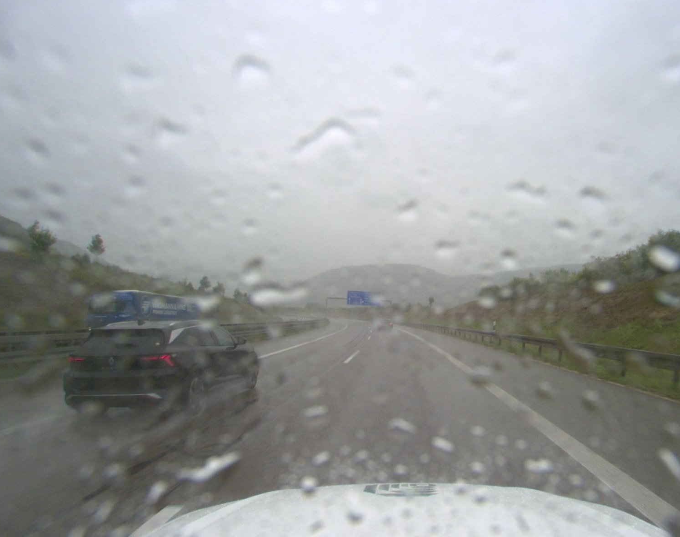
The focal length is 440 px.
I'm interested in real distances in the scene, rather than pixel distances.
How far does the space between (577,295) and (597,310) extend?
284 inches

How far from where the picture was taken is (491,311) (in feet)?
154

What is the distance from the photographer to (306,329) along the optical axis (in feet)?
195

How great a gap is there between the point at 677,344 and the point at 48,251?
248ft

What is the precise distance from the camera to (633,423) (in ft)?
17.9

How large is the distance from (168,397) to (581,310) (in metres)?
24.9

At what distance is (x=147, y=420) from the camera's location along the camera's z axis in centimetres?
580

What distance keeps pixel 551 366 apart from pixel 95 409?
1144 cm

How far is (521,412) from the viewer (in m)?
6.45

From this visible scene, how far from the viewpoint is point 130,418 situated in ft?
17.8

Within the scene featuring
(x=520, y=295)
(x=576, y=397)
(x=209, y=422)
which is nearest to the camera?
(x=209, y=422)

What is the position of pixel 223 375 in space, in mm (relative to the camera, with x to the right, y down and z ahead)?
(-2028, 1906, 8045)

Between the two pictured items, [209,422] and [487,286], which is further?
[487,286]

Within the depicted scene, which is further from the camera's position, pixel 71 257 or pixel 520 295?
pixel 71 257

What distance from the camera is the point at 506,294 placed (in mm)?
49630

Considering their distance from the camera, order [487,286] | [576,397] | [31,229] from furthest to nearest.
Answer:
[31,229]
[487,286]
[576,397]

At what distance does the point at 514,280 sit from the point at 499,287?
11263mm

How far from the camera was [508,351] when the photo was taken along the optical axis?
17639 mm

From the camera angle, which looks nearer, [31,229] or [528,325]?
[528,325]

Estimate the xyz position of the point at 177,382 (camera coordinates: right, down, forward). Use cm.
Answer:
(-222, 160, 638)

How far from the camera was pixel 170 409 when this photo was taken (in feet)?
21.2

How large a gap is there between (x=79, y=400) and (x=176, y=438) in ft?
3.77

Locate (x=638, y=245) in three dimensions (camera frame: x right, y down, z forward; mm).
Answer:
(18068, -1435, 24783)
